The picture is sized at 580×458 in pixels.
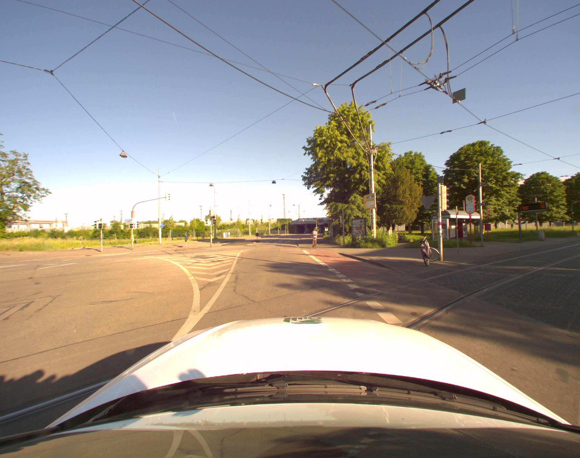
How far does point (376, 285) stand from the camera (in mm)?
6385

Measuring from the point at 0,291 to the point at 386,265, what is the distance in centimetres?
1197

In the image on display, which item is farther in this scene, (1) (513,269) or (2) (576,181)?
(2) (576,181)

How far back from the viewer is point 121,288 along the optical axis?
21.9 feet

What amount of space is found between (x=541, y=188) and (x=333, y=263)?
71569 mm

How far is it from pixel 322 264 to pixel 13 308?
921cm

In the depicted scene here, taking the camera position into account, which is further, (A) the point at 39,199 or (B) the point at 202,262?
(A) the point at 39,199

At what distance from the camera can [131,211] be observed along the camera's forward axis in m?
26.5

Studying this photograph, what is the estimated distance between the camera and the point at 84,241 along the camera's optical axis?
1321 inches

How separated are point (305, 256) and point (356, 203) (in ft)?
41.1

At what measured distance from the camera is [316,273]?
8.16 metres

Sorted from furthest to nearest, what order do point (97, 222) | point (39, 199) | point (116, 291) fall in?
point (39, 199) > point (97, 222) > point (116, 291)

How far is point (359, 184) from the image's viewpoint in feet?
78.5

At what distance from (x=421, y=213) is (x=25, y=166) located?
197 feet

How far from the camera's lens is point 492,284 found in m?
6.06

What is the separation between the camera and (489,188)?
95.3 feet

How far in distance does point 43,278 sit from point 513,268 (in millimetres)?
16463

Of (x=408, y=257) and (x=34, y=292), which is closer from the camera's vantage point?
(x=34, y=292)

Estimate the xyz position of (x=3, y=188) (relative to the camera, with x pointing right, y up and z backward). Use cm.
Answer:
(-3820, 532, -3268)

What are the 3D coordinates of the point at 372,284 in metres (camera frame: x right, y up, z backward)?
(2.29, -1.53, -6.37)

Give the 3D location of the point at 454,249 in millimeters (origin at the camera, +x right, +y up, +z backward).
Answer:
(10552, -1281, -14515)

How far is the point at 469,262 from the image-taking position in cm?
985

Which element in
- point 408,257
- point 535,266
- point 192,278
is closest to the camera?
point 192,278
